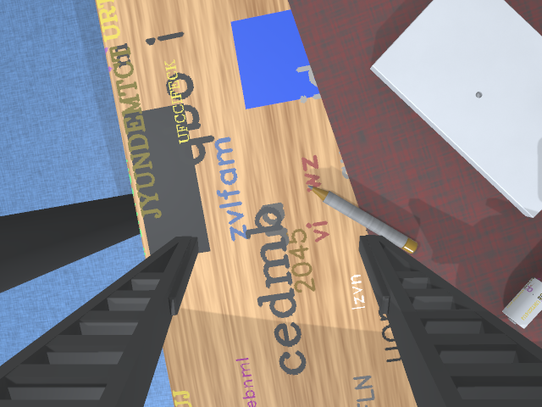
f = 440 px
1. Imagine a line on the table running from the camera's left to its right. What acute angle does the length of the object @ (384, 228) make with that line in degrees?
30 deg
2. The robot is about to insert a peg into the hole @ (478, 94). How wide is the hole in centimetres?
0.5 cm
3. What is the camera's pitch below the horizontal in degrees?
83 deg
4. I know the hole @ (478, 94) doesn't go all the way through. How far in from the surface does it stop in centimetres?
0.5 cm
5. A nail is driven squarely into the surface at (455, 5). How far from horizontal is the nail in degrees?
90 deg
